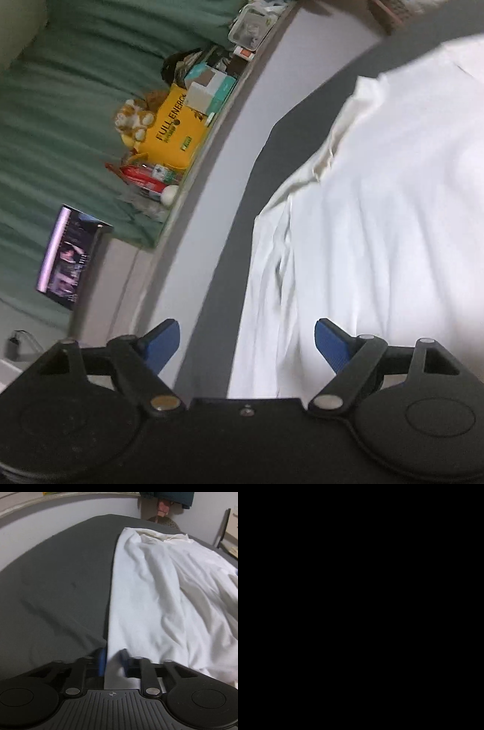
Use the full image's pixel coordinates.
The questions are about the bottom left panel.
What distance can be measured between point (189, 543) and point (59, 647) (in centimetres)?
54.6

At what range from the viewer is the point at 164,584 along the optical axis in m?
0.23

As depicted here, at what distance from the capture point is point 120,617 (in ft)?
0.59

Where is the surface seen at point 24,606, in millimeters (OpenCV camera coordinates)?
(-141, -8, 172)

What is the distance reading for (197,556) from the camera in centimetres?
37.2

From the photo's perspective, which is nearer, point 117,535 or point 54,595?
point 54,595

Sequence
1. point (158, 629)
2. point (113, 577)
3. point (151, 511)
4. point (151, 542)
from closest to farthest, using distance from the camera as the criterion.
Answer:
point (158, 629) → point (113, 577) → point (151, 542) → point (151, 511)

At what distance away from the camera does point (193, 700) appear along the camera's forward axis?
48 millimetres

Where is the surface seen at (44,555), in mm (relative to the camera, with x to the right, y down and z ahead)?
(-173, -135, 273)

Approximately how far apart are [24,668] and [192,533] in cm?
196.3

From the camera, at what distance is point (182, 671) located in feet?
0.25

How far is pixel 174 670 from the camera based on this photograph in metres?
0.08

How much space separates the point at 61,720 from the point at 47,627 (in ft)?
0.45

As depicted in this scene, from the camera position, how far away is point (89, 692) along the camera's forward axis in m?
0.06

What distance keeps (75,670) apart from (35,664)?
0.272ft

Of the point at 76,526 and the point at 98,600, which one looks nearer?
the point at 98,600

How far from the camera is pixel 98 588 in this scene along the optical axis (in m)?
0.21

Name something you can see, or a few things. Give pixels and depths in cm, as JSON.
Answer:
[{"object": "crumpled white cotton garment", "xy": [168, 594], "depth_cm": 21.7}, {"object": "dark grey bed sheet", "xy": [48, 587], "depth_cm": 20.4}]
